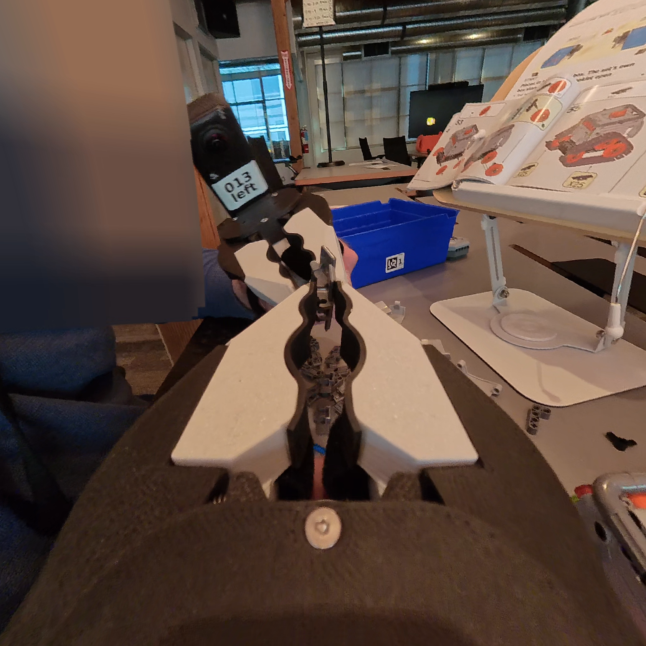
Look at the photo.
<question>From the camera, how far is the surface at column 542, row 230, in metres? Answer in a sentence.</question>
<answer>I'd estimate 0.736 metres.</answer>
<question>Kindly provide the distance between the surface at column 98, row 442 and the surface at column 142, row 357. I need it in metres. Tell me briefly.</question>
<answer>Roughly 1.806 metres in a straight line.</answer>
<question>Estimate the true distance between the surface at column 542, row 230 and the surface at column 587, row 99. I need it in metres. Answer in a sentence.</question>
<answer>They're about 0.522 metres apart.</answer>
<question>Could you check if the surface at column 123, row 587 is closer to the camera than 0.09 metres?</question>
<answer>yes</answer>
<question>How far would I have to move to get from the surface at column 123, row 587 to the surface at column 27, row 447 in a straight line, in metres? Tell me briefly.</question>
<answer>Straight line: 0.236 metres.</answer>
